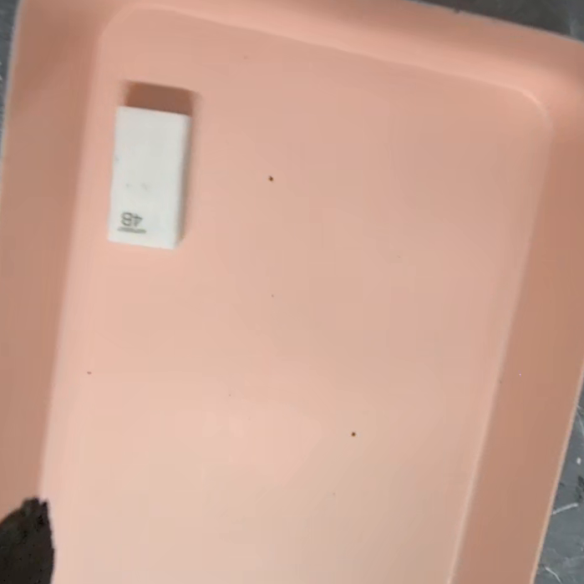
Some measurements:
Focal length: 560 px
**Question:** Scanning sideways across the image, starting from which edge, right or left, would the white eraser turn up later?
**Answer:** right

**Question:** Would rotating the camera to the left push the white eraser further from the centre of view?
**Answer:** no

